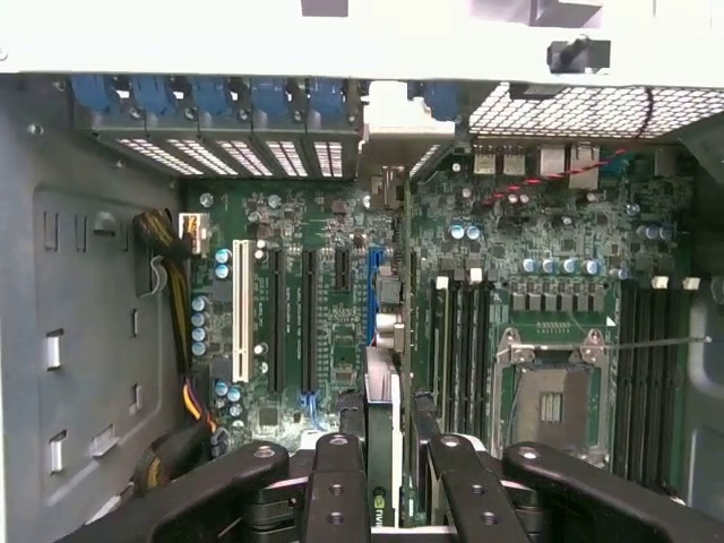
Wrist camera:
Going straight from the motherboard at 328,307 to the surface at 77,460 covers 150 mm.
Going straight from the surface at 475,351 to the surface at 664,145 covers 162 mm.
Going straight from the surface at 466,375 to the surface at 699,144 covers 179 mm.
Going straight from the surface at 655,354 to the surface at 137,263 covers 315 mm.
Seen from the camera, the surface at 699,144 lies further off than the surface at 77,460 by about 53 mm.
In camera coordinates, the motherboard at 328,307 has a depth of 280 mm.
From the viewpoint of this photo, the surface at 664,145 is 253 mm away.
